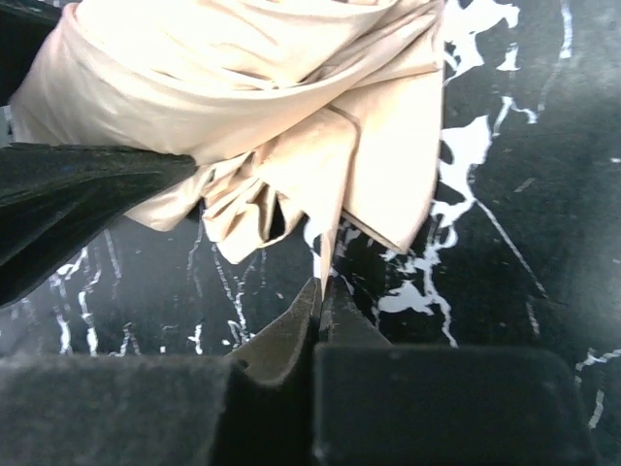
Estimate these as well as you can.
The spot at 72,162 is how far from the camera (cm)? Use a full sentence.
Along the camera's viewing axis, the spot at 72,162 is 11.9 cm out.
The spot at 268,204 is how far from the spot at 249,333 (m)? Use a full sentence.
Between the spot at 249,333 and the spot at 268,204, the distance is 0.066 m.
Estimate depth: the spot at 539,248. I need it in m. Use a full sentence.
The camera is separated from the spot at 539,248 by 0.110 m.
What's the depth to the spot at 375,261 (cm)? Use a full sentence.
The spot at 375,261 appears at a camera distance of 14.1 cm.
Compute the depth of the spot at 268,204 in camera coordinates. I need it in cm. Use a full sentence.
In camera coordinates, the spot at 268,204 has a depth of 14.8 cm.
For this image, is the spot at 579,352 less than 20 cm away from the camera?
yes
